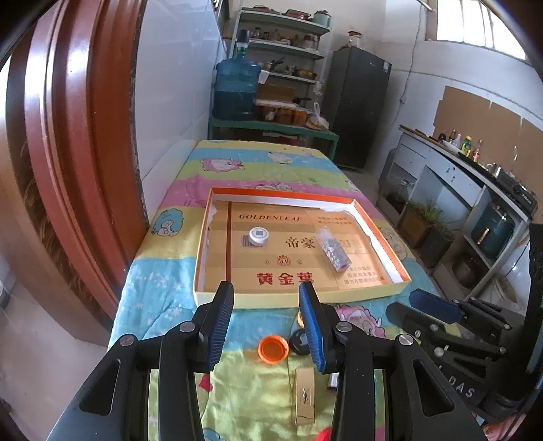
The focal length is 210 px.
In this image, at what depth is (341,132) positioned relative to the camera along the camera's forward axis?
6.619ft

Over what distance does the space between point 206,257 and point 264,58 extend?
249.5 centimetres

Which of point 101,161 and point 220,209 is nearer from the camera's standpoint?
point 101,161

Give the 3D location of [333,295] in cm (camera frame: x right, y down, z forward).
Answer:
(7.7, 7.4, 23.0)

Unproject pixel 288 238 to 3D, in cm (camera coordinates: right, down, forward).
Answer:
(3.4, 1.0, 33.2)

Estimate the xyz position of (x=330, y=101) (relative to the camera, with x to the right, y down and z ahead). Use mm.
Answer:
(690, -1434, 1904)

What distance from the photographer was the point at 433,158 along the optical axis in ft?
3.30

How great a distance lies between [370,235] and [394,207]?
1419mm

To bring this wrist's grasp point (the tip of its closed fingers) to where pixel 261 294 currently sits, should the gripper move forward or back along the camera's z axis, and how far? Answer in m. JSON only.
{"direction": "forward", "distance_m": 0.079}

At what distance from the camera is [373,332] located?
219 mm

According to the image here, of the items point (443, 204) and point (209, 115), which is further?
point (443, 204)

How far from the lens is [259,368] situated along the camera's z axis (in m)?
0.18

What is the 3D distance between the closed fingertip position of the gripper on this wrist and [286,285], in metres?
0.14

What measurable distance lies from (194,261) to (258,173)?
0.33m

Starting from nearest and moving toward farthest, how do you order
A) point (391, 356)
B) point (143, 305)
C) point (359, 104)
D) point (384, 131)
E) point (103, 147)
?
1. point (391, 356)
2. point (103, 147)
3. point (143, 305)
4. point (359, 104)
5. point (384, 131)

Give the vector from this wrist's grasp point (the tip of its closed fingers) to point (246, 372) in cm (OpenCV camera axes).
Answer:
(-2.0, 10.1, 4.1)

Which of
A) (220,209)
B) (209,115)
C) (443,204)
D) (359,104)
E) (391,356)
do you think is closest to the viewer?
(391,356)

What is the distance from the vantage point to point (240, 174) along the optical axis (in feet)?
1.65

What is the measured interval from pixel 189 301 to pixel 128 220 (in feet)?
0.47

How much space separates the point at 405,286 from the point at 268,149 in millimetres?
628

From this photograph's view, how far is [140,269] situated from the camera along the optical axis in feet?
0.79

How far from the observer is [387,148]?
6.630ft

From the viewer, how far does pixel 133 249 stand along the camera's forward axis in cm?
26.5

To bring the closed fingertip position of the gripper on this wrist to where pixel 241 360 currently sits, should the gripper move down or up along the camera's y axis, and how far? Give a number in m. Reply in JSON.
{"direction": "down", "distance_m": 0.092}

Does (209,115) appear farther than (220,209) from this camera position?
Yes

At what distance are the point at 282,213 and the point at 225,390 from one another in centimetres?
30.8

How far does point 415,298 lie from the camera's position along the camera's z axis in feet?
0.50
